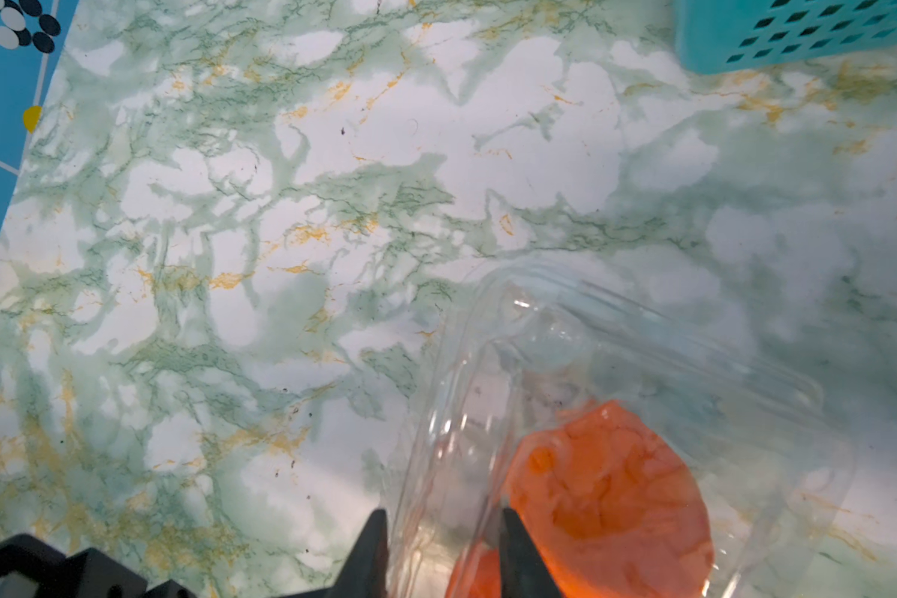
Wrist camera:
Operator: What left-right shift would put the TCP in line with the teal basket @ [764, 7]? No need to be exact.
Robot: 0.12 meters right.
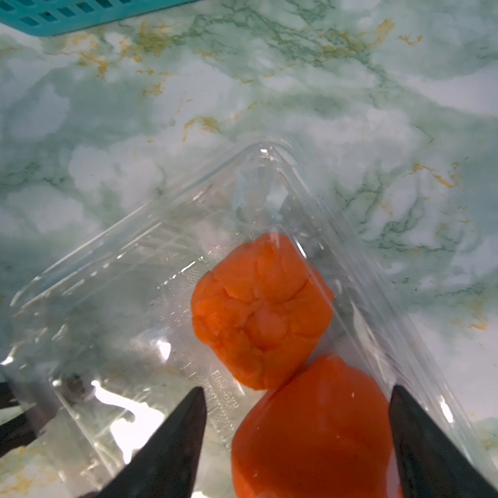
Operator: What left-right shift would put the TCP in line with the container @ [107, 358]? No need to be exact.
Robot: 0.11 meters left.
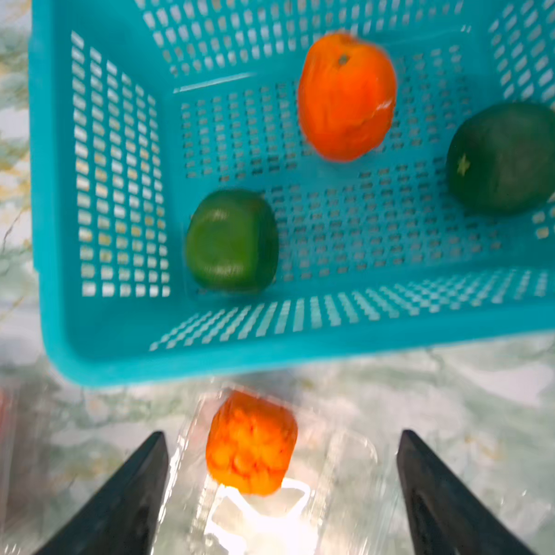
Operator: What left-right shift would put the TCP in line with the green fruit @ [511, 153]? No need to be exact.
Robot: 0.14 meters right.
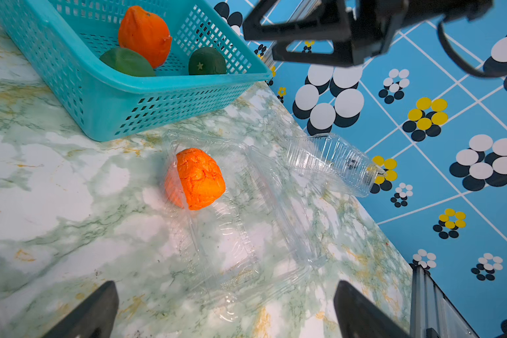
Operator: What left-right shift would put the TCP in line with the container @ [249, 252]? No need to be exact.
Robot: 0.03 meters right.
